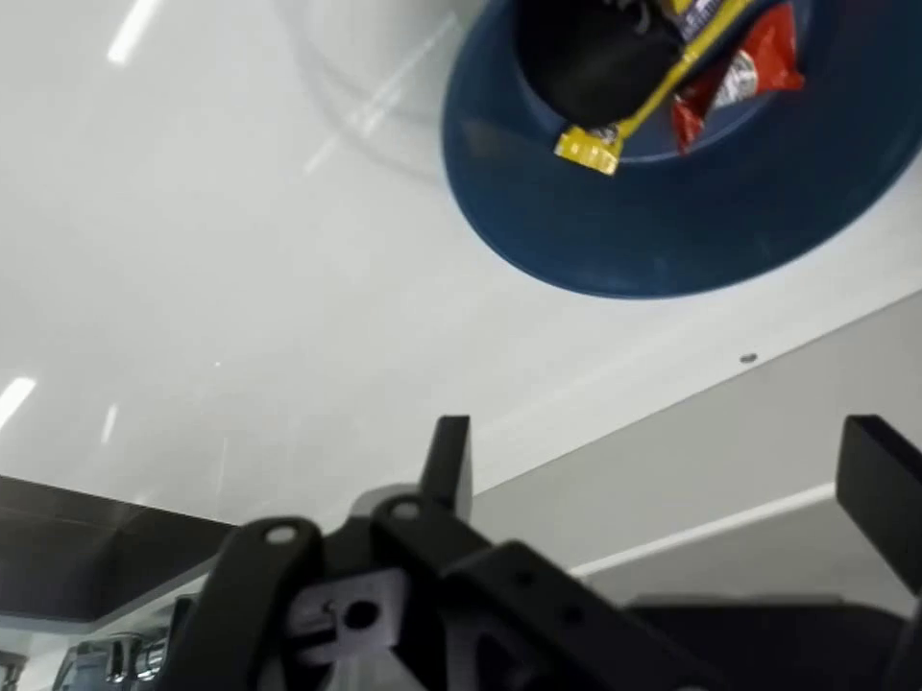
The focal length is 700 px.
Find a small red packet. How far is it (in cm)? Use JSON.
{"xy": [756, 70], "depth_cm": 27.1}
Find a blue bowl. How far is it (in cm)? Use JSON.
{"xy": [674, 228], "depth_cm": 31.4}
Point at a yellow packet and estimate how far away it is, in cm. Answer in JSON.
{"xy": [585, 147], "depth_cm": 29.9}
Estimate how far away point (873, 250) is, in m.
0.407
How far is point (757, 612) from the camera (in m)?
0.094
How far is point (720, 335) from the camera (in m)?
0.482
